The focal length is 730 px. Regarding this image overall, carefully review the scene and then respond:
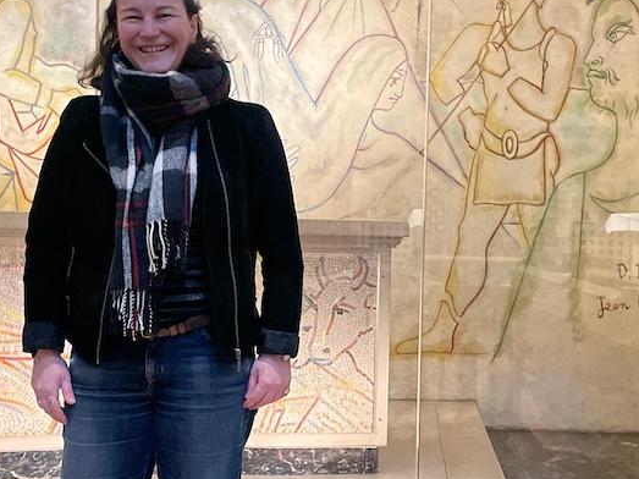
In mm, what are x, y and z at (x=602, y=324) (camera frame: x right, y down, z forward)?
(844, 253, 2148)

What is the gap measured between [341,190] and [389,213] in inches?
6.1

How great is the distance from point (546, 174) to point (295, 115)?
76 centimetres

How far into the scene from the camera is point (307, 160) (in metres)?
2.13

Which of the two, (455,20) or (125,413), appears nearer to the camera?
(125,413)

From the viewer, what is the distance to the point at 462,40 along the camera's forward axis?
83.4 inches

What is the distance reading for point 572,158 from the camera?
83.8 inches

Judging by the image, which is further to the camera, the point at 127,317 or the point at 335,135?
the point at 335,135

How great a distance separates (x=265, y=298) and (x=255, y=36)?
3.74 ft

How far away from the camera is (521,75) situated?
2.13 metres

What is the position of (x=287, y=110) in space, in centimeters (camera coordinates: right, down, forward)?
(-9, -38, 214)

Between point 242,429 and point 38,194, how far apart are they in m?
0.51

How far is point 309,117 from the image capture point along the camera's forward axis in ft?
7.01

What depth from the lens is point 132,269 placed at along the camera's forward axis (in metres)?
1.13

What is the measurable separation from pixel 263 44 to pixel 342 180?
46 cm

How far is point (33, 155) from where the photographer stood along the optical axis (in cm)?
224

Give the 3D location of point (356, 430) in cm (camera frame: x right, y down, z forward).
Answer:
(11, 55, 208)

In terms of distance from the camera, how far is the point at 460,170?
7.03ft

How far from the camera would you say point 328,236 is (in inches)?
80.9

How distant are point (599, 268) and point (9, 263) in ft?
5.56
